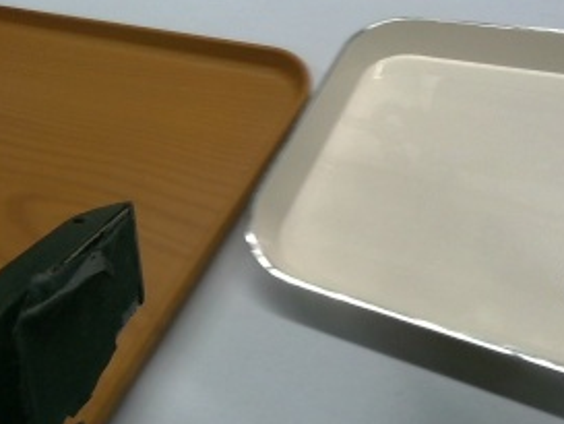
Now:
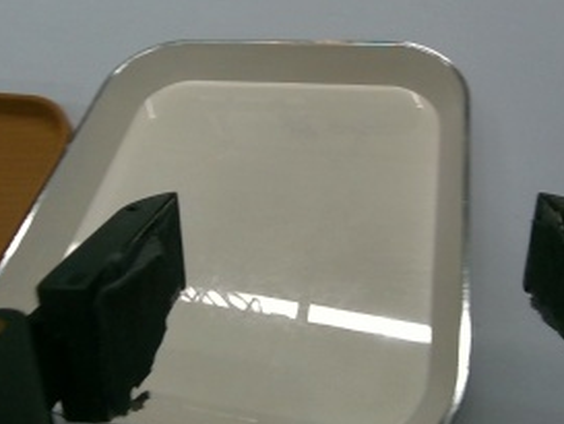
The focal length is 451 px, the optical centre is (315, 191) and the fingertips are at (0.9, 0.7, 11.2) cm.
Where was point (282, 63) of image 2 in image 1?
[508, 47]
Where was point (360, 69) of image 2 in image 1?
out of view
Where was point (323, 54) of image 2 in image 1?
[550, 43]
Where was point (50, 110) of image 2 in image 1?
[293, 62]
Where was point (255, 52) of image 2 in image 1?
[486, 34]
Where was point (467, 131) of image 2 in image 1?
out of view
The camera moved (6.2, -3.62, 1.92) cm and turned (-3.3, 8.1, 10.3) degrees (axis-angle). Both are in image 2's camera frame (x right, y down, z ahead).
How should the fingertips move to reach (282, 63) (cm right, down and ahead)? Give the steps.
In image 1: (508, 47)
Lens distortion: small
Corrected for the turn = (508, 47) rotated by (3.3, -8.1, -10.3) degrees = (410, -1)
Parallax in x = 410 - 282 = 128 px
Pixels from centre = 410 - 315 = 95 px
Depth = (focal length * move right - pixels from centre * move ahead) / parallax = (451 * 6.2 - 95 * 1.92) / 128 = (2796.2 - 182.4) / 128 = 2613.8 / 128 = 20.4 cm
Right of the camera = (x - centre x) * depth / focal length = (282 - 315) * 20.4 / 451 = -1.5 cm
Down from the camera = (y - centre y) * depth / focal length = (63 - 191) * 20.4 / 451 = -5.8 cm
From the fingertips = (right, down, depth) - fingertips = (-1.5, -5.8, 20.4) - (0.9, 0.7, 11.2) = (-2.4, -6.5, 9.2) cm
Between the fingers? no
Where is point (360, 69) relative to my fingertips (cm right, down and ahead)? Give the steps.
In image 1: out of view, so can't triangulate
Depth by eye ≈ 19.2 cm
Right of the camera = (x - centre x) * depth / focal length = (360 - 315) * 19.2 / 451 = 1.9 cm
Down from the camera = (y - centre y) * depth / focal length = (69 - 191) * 19.2 / 451 = -5.2 cm
From the fingertips = (right, down, depth) - fingertips = (1.9, -5.2, 19.2) - (0.9, 0.7, 11.2) = (1.0, -5.9, 8.0) cm
Between the fingers? no
